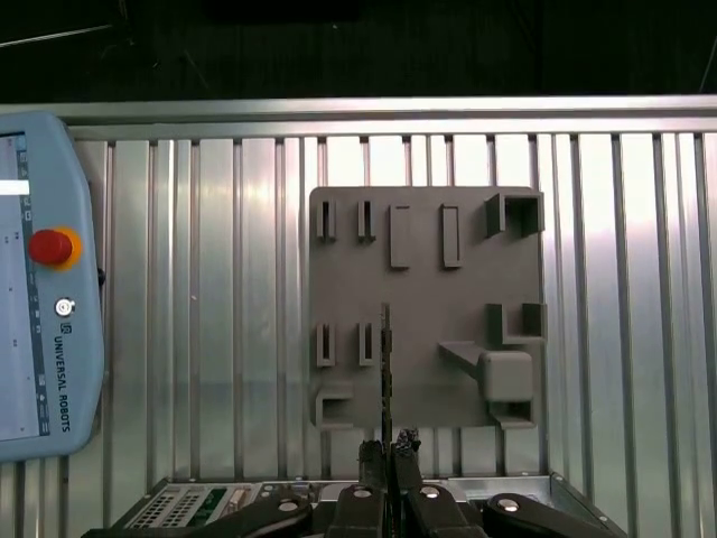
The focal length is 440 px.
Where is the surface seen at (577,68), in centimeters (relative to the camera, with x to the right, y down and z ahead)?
(62.2, -58.2, 124.7)

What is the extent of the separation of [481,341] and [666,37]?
1379 millimetres

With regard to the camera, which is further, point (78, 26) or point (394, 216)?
point (78, 26)

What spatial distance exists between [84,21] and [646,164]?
4.805 ft

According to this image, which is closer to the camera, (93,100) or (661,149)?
(661,149)

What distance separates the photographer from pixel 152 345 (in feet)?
1.322

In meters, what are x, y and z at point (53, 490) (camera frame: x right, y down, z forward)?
(-0.275, 0.195, 0.395)

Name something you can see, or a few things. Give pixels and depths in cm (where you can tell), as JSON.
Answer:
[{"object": "teach pendant", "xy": [44, 291], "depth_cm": 37.0}, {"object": "ram", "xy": [387, 363]}, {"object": "grey holder block", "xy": [448, 336], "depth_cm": 39.9}]

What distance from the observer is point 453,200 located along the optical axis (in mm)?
405

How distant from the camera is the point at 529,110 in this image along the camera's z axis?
416 millimetres

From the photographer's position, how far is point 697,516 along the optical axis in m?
0.399

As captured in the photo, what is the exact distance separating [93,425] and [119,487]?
6.1 centimetres

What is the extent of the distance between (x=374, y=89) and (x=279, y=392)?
104.6 cm

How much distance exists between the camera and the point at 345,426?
359mm

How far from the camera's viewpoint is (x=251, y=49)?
1.240 meters

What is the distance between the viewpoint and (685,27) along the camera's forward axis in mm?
1269

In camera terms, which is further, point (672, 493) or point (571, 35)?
point (571, 35)

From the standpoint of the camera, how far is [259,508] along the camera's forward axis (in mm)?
103
